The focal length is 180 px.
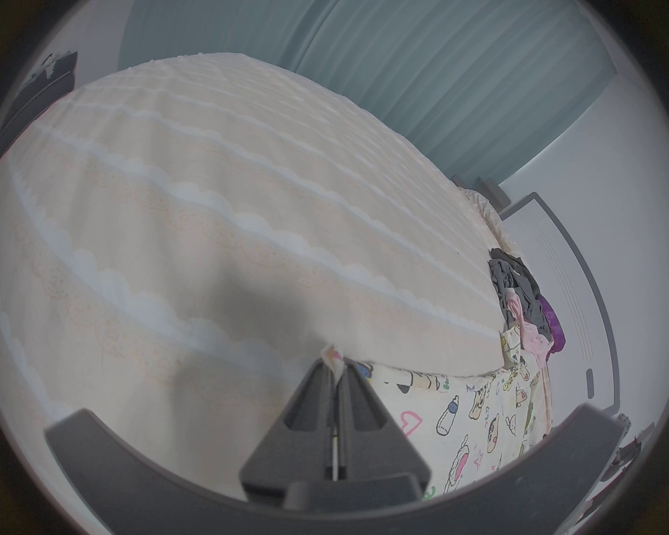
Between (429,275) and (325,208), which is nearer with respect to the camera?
(325,208)

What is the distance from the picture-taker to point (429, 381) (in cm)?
12.3

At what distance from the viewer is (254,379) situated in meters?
0.074

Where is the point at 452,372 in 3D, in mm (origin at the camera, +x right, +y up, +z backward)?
(119, -106, -145)

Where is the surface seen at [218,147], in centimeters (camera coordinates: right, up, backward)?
(-10.7, 11.1, -13.1)

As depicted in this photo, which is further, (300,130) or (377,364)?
(300,130)

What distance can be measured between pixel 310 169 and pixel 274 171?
47 mm

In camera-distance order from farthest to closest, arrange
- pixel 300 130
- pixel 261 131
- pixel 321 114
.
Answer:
1. pixel 321 114
2. pixel 300 130
3. pixel 261 131

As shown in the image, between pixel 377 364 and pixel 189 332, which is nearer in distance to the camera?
pixel 189 332

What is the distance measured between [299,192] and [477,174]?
1.724m

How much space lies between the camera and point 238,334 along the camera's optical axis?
0.081 meters

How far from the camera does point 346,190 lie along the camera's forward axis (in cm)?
19.7

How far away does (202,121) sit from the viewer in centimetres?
13.7

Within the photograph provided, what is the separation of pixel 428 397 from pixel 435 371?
2.7 cm

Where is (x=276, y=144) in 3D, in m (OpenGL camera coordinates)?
(-0.065, 0.141, -0.177)

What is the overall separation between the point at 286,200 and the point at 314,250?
0.051 metres

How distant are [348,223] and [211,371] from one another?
0.152m

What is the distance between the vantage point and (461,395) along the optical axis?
0.132 metres

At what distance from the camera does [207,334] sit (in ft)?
0.238

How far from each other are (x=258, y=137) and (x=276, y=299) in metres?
0.184

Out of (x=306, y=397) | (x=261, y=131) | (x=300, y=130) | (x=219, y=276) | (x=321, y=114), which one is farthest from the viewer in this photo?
(x=321, y=114)

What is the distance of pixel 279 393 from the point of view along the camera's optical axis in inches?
3.01

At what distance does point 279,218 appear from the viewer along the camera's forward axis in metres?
0.129
